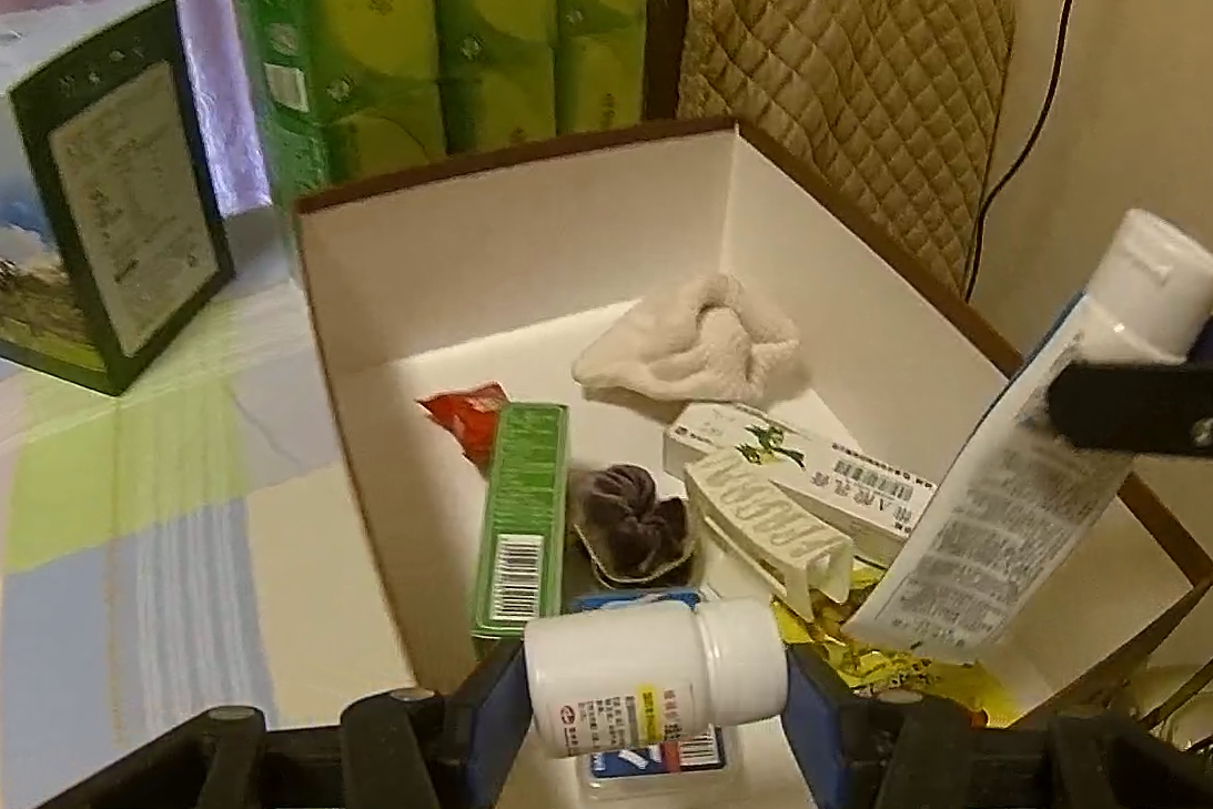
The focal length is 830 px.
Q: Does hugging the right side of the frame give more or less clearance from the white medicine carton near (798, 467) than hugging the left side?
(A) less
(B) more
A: (A)
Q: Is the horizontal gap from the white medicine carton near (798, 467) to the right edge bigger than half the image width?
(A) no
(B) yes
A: (A)
